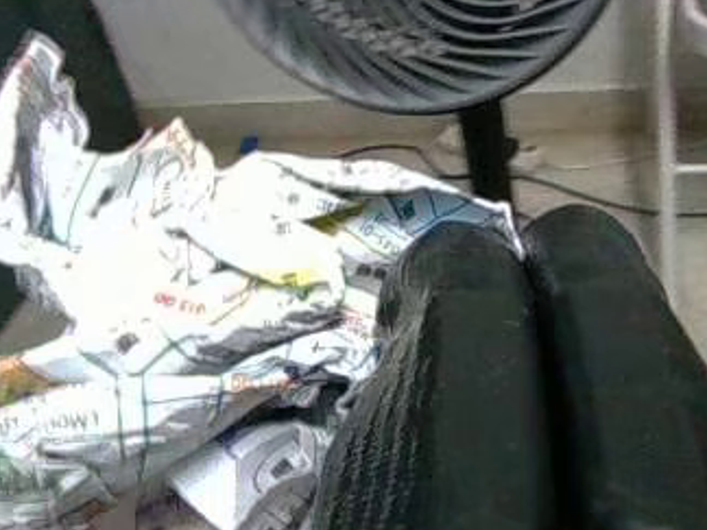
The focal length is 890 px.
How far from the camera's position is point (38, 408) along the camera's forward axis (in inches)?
3.96

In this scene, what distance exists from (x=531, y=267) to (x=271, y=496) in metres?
0.040

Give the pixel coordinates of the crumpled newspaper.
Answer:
(123, 332)

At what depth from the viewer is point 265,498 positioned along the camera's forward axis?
10.1 cm

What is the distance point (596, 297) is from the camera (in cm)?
7.3

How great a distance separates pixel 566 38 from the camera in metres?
0.453

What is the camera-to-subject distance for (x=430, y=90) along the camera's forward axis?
48.9cm

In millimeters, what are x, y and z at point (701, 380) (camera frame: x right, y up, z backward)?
(27, -9, -66)

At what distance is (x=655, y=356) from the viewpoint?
2.60 inches

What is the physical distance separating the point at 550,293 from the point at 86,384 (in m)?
0.062

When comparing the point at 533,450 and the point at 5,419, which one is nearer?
the point at 533,450

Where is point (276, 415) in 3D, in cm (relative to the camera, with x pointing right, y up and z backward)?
(-0.9, -1.7, -10.6)

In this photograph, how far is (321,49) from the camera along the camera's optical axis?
505 mm

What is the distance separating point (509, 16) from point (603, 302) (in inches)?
16.42

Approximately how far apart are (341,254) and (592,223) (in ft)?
0.129

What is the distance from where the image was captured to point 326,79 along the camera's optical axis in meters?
0.508
